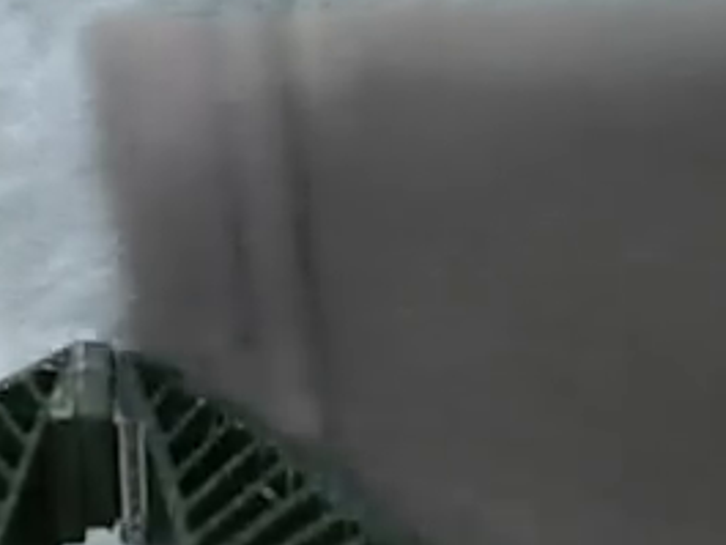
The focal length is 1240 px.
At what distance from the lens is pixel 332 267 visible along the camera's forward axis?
0.126m

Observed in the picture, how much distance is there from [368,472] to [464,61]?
43 millimetres

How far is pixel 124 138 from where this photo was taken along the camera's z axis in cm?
12.7

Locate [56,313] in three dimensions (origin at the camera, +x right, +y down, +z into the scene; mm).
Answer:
(-33, 5, 132)

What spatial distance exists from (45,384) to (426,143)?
1.74 inches

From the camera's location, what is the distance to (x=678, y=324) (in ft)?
0.422

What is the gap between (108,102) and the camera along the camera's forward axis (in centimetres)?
12.6

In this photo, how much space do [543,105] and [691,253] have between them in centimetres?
2.0

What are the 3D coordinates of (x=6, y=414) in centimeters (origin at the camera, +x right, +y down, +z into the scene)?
(-3.3, 1.3, 11.4)

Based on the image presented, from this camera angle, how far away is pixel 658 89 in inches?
4.82

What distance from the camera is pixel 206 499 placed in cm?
10.5

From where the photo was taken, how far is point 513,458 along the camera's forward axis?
132mm

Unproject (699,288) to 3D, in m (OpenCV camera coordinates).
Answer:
(0.032, 0.001, 0.128)

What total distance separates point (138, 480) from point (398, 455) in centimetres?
2.9

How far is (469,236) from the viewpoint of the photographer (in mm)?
126

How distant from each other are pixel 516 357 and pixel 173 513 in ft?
0.136

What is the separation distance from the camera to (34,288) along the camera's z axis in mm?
131

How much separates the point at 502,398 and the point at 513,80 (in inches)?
1.25
